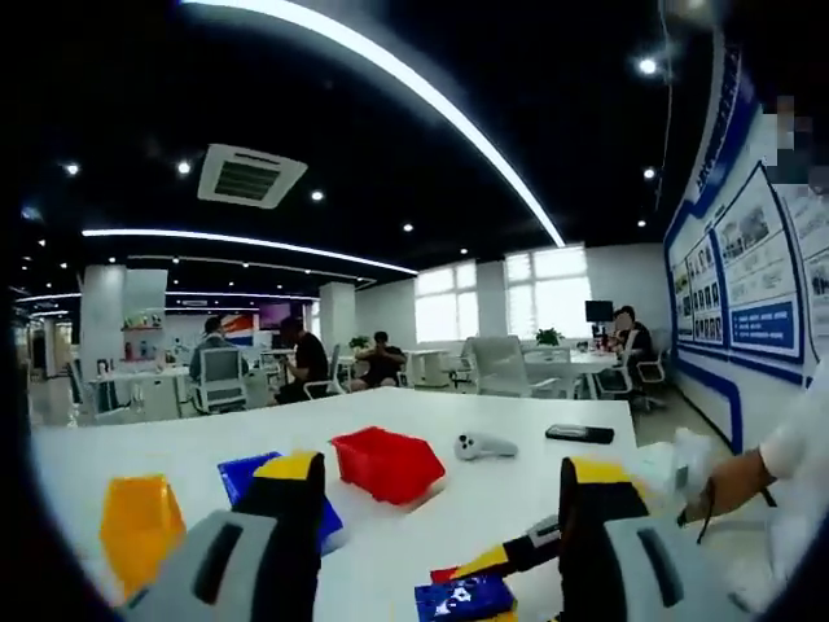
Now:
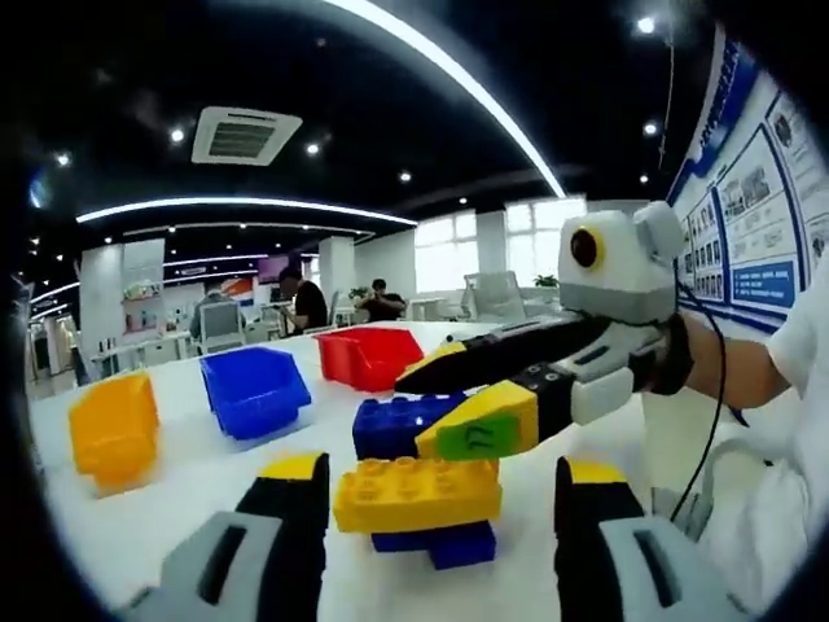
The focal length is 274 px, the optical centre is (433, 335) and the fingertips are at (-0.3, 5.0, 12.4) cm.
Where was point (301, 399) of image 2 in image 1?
[336, 526]
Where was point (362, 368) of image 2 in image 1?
[382, 481]
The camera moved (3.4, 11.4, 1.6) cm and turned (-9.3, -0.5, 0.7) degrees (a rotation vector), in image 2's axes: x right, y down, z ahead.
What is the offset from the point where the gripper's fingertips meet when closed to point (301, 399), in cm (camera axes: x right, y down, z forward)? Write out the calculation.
Same point in image 1: (336, 526)
Lens distortion: too large to triangulate
Depth by eye ≈ 27.8 cm
Right of the camera ≈ -14.9 cm
Down from the camera ≈ 7.3 cm
From the fingertips = (right, down, depth) − fingertips = (-14.9, 7.3, 27.8) − (-0.3, 5.0, 12.4) = (-14.6, 2.3, 15.4) cm
Would closing now pinch that exact spot? no
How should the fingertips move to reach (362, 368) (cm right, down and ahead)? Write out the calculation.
Same point in image 1: (382, 481)
Lens distortion: too large to triangulate
Depth by eye ≈ 37.4 cm
Right of the camera ≈ -10.0 cm
Down from the camera ≈ 4.7 cm
From the fingertips = (right, down, depth) − fingertips = (-10.0, 4.7, 37.4) − (-0.3, 5.0, 12.4) = (-9.7, -0.3, 25.0) cm
Would closing now pinch that exact spot? no
